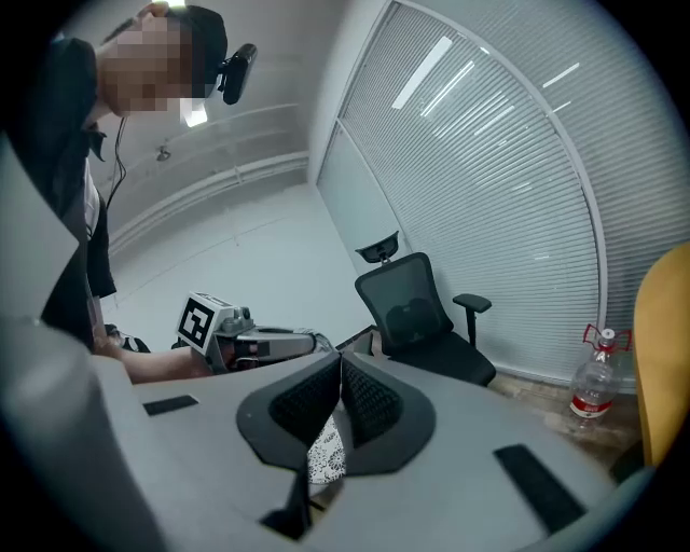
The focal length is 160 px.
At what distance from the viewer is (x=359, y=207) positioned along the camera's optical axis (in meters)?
1.59

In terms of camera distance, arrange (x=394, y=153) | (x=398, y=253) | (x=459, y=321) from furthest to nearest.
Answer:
1. (x=398, y=253)
2. (x=459, y=321)
3. (x=394, y=153)

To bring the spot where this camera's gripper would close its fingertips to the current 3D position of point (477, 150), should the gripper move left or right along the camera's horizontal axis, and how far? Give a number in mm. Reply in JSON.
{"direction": "right", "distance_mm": 621}

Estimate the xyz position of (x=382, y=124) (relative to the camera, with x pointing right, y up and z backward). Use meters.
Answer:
(0.253, 1.050, -0.888)

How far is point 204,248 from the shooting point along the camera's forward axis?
190.2 cm

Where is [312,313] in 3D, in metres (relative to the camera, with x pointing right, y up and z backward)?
(-0.480, -0.549, -2.254)

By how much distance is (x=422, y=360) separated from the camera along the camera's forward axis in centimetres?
80.5

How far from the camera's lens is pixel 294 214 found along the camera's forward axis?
2343mm

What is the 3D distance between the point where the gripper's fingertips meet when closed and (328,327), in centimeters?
232.1

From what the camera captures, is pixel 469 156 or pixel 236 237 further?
pixel 236 237

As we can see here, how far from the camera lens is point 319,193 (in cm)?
232.2

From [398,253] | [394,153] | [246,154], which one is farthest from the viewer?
[246,154]

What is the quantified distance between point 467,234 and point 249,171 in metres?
2.53

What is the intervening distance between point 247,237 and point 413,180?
2202 mm

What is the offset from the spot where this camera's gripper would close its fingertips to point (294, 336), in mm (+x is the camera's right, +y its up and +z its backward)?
(-60, -29, -94)

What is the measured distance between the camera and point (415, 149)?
0.80m

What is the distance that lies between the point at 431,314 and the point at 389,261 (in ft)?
1.53

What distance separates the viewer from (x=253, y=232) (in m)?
2.15

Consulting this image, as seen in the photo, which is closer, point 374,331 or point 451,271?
point 451,271

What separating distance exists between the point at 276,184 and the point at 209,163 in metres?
1.06

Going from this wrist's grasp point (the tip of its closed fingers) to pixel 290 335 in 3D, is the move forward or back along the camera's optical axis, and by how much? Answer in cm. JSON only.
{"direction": "forward", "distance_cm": 9.5}

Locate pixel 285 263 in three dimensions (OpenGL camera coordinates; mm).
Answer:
(-861, 155, -2226)

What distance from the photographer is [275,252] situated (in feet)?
7.24

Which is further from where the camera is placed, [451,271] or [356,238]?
[356,238]

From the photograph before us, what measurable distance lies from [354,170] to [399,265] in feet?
3.34

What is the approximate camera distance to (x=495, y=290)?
2.443 feet

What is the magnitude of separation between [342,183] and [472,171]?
1.36m
